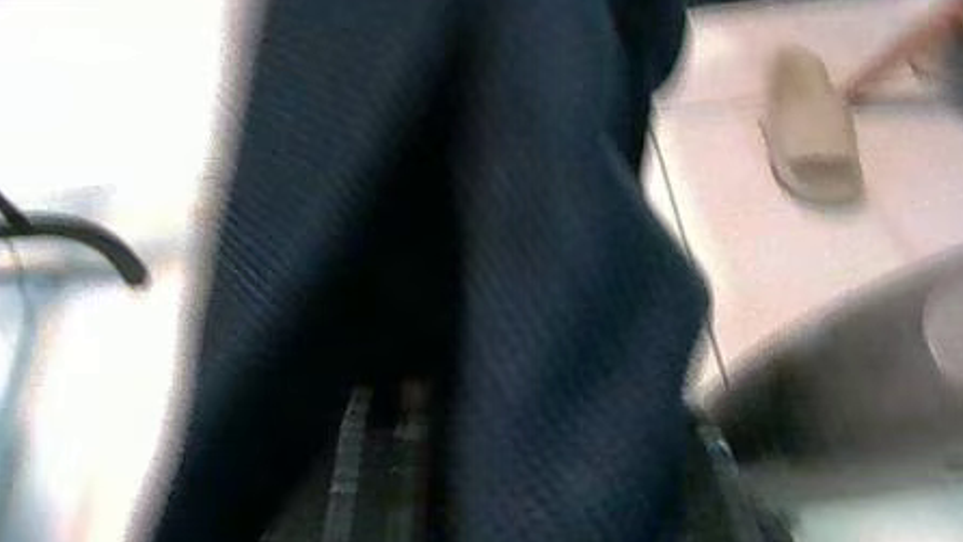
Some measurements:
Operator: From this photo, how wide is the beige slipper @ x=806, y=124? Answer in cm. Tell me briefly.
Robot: The physical width of the beige slipper @ x=806, y=124 comes out to 10.0 cm.
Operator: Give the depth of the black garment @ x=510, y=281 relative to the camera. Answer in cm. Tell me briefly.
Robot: The z-distance from the camera to the black garment @ x=510, y=281 is 7.3 cm.
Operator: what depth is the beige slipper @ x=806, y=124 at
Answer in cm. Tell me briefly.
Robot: The beige slipper @ x=806, y=124 sits 108.6 cm from the camera.
